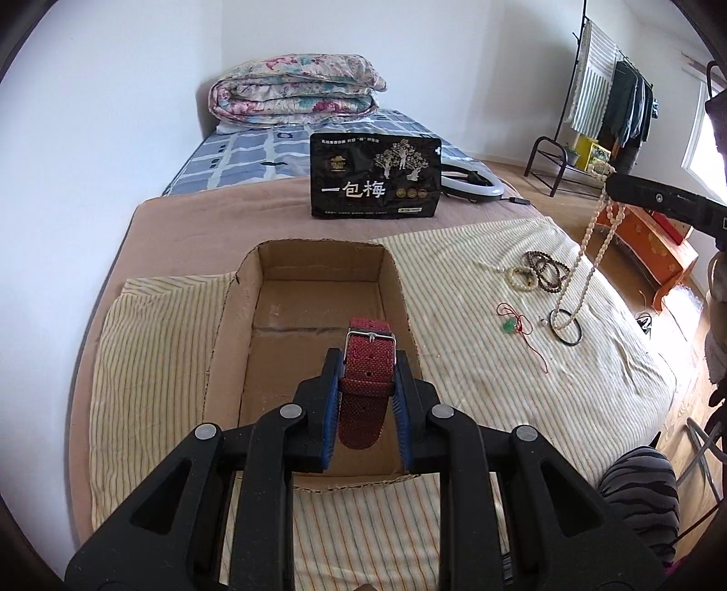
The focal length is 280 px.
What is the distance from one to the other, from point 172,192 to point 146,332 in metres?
0.468

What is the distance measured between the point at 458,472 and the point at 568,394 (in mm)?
335

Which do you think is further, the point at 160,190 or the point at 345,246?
the point at 160,190

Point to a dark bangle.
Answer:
(566,328)

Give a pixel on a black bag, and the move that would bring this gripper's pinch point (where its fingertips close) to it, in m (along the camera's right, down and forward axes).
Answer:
(374,181), offset (0.018, -0.216, 0.331)

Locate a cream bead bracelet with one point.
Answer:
[522, 278]

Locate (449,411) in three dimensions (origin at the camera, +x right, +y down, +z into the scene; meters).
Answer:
(0.026, 0.038, 0.076)

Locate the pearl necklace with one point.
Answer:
(583, 257)

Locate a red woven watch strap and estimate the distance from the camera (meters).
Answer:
[367, 372], 0.102 meters

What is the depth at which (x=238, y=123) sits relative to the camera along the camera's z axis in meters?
0.909

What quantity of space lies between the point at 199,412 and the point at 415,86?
1857 mm

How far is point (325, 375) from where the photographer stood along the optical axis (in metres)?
0.097

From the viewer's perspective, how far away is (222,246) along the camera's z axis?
1.331ft

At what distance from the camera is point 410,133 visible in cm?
105.1

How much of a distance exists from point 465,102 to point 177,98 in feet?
5.618

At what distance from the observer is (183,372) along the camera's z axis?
0.251m

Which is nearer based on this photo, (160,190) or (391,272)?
(391,272)

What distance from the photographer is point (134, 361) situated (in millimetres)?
243

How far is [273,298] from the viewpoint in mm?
332

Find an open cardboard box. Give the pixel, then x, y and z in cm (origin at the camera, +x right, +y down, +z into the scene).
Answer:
[236,318], at (-13.1, 3.3, 26.7)

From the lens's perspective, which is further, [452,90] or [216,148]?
[452,90]

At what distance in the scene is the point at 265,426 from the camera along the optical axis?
0.068 meters

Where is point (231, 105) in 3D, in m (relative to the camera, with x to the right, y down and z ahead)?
(-0.516, -0.706, 0.834)
